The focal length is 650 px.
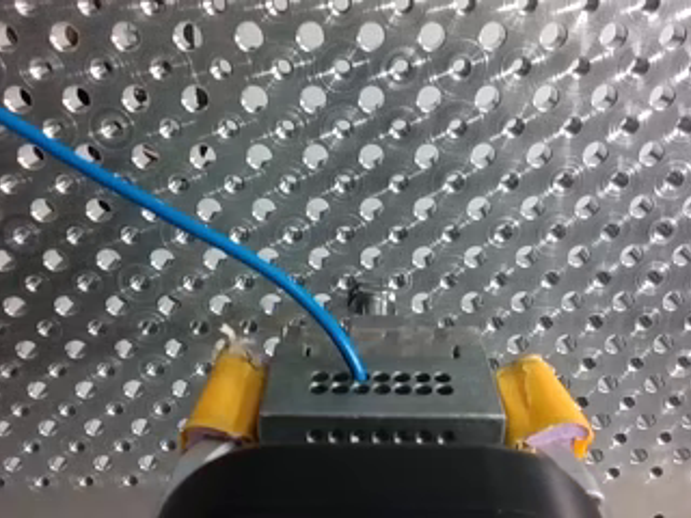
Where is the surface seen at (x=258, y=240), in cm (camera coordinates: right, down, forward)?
(-3.3, -0.7, 24.8)

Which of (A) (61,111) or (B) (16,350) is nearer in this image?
(A) (61,111)

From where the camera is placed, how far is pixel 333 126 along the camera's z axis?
9.00 inches

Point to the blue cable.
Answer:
(128,195)

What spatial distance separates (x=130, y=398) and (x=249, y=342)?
0.059 meters

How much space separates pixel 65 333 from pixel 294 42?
14.8 cm

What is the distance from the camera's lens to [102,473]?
297 millimetres

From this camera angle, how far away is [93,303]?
0.856 ft

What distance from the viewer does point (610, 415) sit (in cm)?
28.0

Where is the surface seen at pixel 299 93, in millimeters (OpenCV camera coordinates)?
(-16, -56, 224)

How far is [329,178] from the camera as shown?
23.7cm

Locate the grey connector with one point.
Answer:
(378, 389)

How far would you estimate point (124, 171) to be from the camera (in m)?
0.236

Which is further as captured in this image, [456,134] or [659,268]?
[659,268]

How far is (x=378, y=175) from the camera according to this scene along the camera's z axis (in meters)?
0.236

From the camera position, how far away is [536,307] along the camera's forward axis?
0.258m

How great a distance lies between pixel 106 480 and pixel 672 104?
280 mm

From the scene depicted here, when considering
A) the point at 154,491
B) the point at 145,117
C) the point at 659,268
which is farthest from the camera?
the point at 154,491

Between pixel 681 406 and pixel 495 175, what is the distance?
13.9 centimetres
